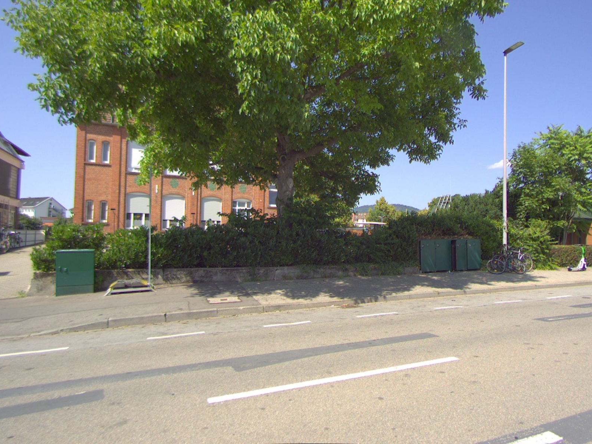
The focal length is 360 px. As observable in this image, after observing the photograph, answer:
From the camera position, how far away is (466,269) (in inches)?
556

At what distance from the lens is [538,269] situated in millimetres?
14250

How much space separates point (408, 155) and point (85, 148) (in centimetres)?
2410

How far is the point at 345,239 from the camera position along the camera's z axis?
12.9 m

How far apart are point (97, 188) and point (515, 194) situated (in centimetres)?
2792

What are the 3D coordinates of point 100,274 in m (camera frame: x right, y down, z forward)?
(-5.04, 1.30, 9.65)

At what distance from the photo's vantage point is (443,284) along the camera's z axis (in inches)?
420

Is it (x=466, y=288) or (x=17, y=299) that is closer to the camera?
(x=17, y=299)

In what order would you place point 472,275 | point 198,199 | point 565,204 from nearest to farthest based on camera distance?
point 472,275, point 565,204, point 198,199

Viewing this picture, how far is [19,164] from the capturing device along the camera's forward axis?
110 feet

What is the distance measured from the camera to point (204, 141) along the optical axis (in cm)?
1006

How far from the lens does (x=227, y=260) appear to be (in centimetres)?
1094

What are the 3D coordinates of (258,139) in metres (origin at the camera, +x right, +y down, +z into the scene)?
(-1.20, -2.58, 12.01)

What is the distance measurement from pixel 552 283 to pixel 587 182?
9.31 meters

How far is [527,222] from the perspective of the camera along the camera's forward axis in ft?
57.4

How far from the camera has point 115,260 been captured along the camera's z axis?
10004mm

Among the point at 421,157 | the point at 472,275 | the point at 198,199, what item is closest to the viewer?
the point at 472,275

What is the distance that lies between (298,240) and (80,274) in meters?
5.93

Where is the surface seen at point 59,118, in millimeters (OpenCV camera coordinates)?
(-5572, -2353, 8932)

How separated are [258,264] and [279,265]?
0.67 m

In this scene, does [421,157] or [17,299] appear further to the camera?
[421,157]

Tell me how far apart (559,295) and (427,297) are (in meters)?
3.34

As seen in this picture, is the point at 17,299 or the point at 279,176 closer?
the point at 17,299
